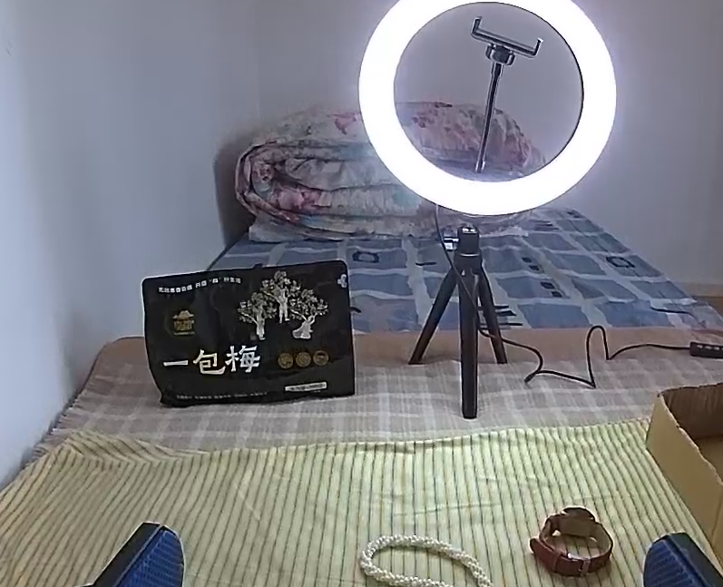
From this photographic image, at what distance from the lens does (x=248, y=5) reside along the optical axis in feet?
4.870

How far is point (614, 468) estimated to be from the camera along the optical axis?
47.2 centimetres

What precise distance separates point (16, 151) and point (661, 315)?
0.979 m

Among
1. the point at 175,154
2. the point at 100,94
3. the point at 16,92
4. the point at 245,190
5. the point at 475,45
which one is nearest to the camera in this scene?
the point at 16,92

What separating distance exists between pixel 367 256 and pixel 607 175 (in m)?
1.025

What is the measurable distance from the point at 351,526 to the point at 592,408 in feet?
1.040

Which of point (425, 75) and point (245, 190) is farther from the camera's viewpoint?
point (425, 75)

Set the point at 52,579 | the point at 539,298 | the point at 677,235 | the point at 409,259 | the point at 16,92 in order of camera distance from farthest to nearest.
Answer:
the point at 677,235 → the point at 409,259 → the point at 539,298 → the point at 16,92 → the point at 52,579

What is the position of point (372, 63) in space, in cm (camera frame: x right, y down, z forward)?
(0.7, -22.6, 51.6)

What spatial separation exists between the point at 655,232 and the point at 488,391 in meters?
1.516

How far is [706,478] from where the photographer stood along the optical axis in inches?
14.60

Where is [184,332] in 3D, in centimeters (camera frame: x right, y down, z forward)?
(-19.8, 3.9, 60.5)

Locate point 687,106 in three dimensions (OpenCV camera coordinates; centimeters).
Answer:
(109.8, -69.1, 163.1)

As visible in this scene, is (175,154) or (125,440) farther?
(175,154)

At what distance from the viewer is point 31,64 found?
1.720 ft

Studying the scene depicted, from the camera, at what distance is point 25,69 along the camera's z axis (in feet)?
1.688

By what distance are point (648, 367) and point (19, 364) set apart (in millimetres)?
764

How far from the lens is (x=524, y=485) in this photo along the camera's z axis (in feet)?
1.507

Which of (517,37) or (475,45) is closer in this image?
(517,37)

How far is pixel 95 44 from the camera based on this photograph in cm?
67.3

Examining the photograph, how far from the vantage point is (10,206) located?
0.518 metres

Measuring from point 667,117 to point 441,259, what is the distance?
3.710ft

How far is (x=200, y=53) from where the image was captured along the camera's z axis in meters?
1.124
